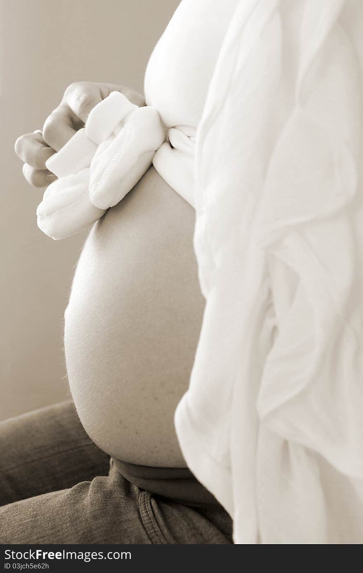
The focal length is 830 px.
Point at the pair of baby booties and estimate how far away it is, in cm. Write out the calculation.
Pixel: (100, 165)
Edges: (45, 233), (145, 106)
Span in pixels = sqrt((145 - 45)^2 + (233 - 106)^2) = 162 px
Actual span ≈ 14.0 cm
Depth = focal length * actual span / span in pixels = 830 * 14.0 / 162 = 71.7 cm
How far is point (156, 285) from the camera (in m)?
0.661
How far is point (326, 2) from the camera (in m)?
0.579
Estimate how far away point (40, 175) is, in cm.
83.8
